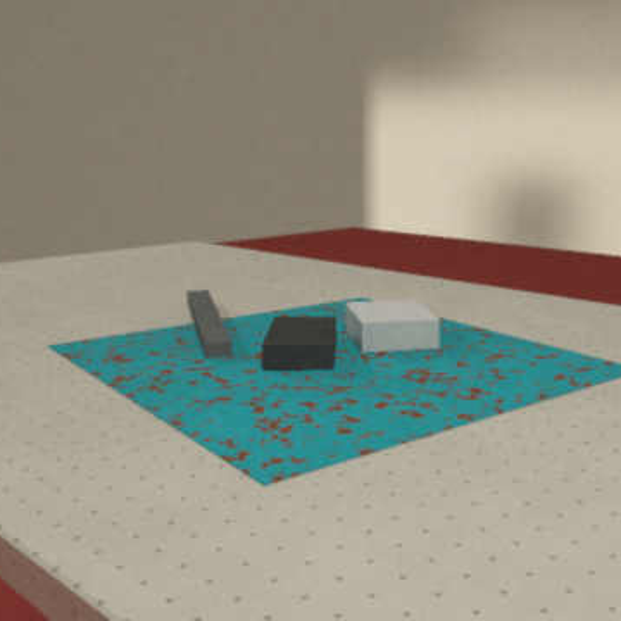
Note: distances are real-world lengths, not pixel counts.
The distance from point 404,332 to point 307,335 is 3 inches.
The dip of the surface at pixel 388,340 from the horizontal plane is 90 degrees.
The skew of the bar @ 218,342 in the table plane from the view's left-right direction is 78 degrees.
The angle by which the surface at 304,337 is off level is 1 degree.
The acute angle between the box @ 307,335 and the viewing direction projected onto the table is 3 degrees.
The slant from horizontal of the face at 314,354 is 89 degrees.
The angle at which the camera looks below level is 12 degrees.
